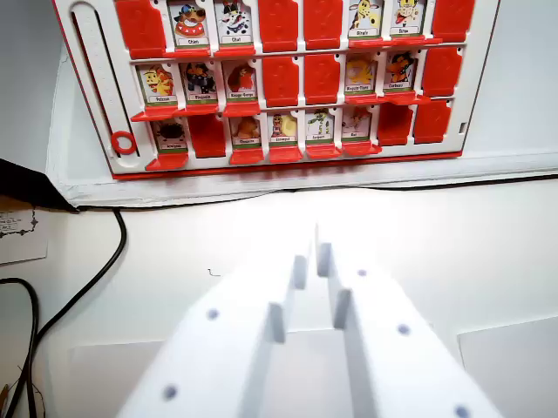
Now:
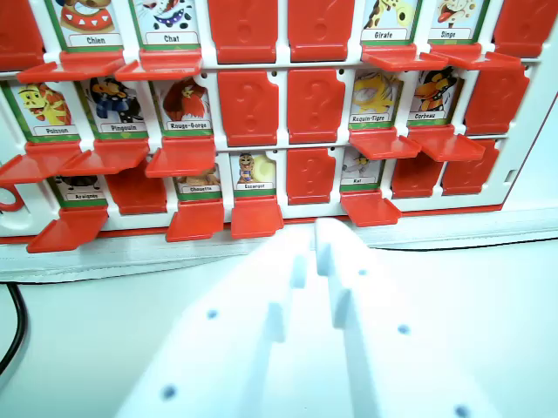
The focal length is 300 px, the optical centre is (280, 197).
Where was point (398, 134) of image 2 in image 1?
[377, 95]
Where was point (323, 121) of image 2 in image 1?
[327, 88]
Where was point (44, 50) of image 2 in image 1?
[165, 47]
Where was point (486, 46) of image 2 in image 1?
[428, 36]
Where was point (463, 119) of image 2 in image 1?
[421, 86]
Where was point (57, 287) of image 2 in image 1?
[149, 212]
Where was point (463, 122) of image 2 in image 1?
[421, 88]
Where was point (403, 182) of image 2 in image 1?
[385, 133]
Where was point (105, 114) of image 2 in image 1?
[192, 88]
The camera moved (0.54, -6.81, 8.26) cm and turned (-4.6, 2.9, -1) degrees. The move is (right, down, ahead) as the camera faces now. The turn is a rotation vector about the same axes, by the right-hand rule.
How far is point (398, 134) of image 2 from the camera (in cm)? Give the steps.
In image 1: (377, 95)
Lens distortion: small
Without the rotation = (377, 95) rotated by (4.6, -2.9, 1) degrees = (365, 71)
Shift in y = 71 − 134 = -63 px
Pixels from centre = 71 − 197 = -126 px
Depth = (focal length × move down − pixels from centre × move ahead) ÷ shift = (300 × (-6.81) − (-126) × 8.26) ÷ (-63) = (-2043 − (-1040.76)) ÷ (-63) = -1002.24 ÷ (-63) = 15.9 cm
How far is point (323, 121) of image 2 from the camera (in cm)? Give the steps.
In image 1: (327, 88)
Lens distortion: small
Without the rotation = (327, 88) rotated by (4.6, -2.9, 1) degrees = (315, 61)
Shift in y = 61 − 121 = -60 px
Pixels from centre = 61 − 197 = -136 px
Depth = (focal length × move down − pixels from centre × move ahead) ÷ shift = (300 × (-6.81) − (-136) × 8.26) ÷ (-60) = (-2043 − (-1123.36)) ÷ (-60) = -919.64 ÷ (-60) = 15.3 cm
